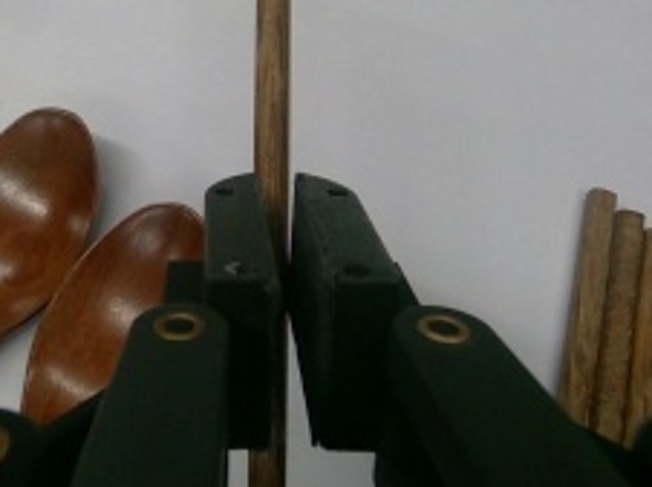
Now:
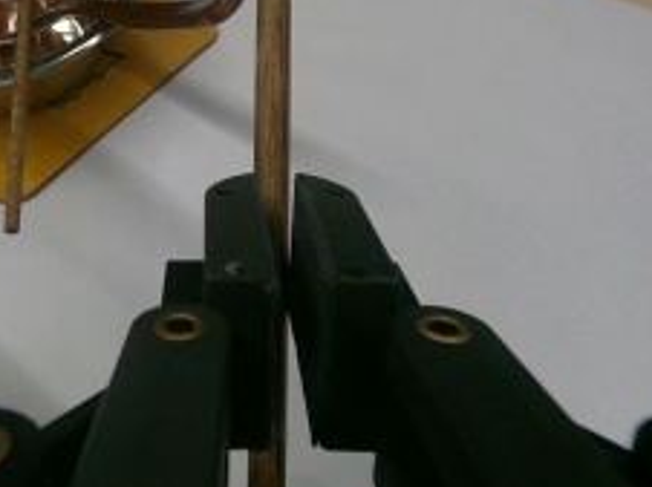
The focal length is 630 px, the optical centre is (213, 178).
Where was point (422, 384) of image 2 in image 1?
on the gripper
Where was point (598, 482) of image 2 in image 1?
on the gripper
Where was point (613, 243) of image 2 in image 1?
out of view
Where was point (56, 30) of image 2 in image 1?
out of view
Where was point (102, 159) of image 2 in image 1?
out of view
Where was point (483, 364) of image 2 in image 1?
on the gripper
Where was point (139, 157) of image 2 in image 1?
out of view
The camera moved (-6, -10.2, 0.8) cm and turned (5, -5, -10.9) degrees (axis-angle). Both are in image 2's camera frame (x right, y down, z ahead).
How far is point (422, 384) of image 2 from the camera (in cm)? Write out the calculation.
Same point in image 1: it moves with the camera, so can't triangulate
Depth by eye ≈ 6.2 cm
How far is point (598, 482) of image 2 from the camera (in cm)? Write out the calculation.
Same point in image 1: it moves with the camera, so can't triangulate
Depth by eye ≈ 4.9 cm
